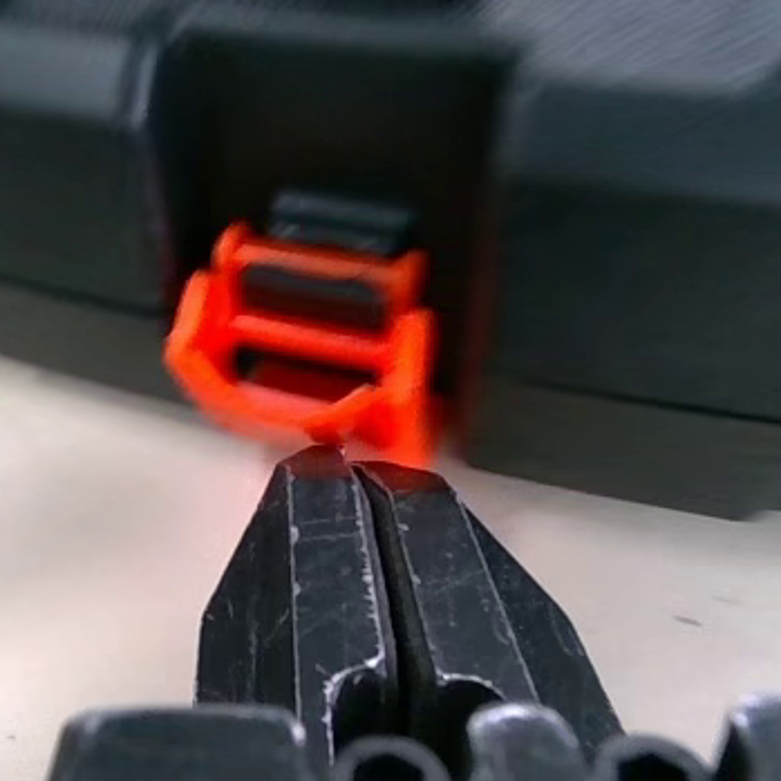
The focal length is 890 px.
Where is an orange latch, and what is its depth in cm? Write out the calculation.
Pixel: (271, 370)
Endpoints: (174, 321), (431, 361)
Size in pixels = √((431 − 174)² + (361 − 321)²) = 260 px
Actual size ≈ 3.0 cm
Distance = focal length × actual size / size in pixels = 890 × 3.0 / 260 = 10.3 cm
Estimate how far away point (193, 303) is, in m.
0.102
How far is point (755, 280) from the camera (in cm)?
8.1
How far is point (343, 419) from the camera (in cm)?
10.0
